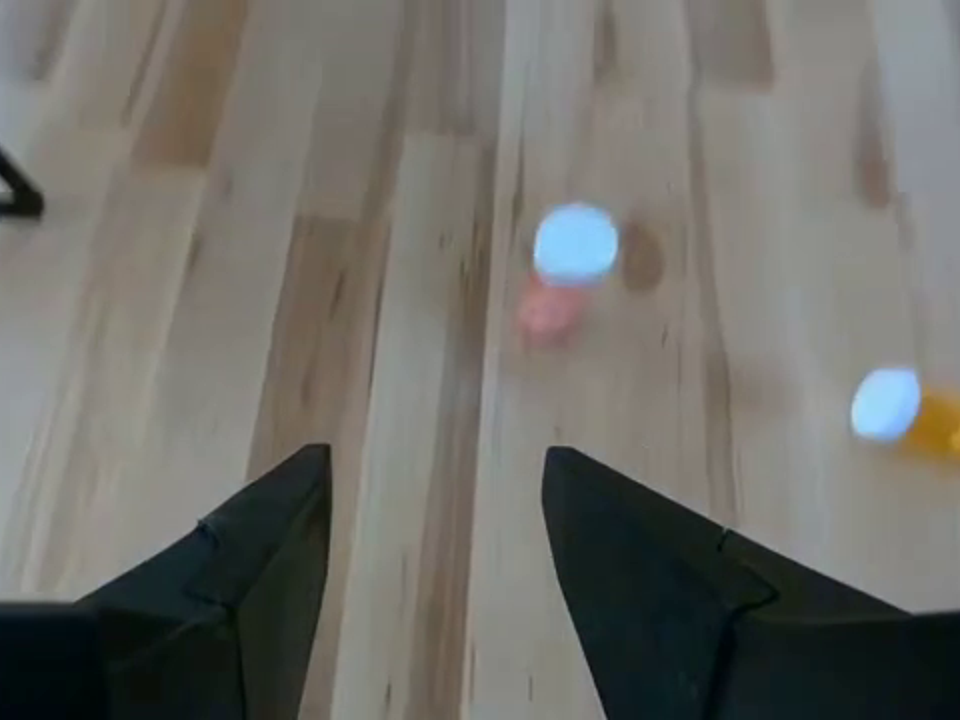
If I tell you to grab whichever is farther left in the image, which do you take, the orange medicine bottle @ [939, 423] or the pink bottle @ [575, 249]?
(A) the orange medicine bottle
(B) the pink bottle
B
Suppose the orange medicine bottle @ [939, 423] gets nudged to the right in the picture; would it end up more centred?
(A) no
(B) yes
A
